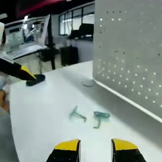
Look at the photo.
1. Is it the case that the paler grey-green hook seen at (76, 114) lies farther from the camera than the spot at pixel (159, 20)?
yes
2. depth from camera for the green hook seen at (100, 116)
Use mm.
Its depth is about 260 mm.
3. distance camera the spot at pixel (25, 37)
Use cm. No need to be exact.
412 cm from the camera.
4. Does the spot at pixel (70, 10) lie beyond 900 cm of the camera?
no
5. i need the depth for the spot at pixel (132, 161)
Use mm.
The spot at pixel (132, 161) sits about 51 mm away.
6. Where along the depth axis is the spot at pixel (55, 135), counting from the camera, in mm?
About 214 mm.
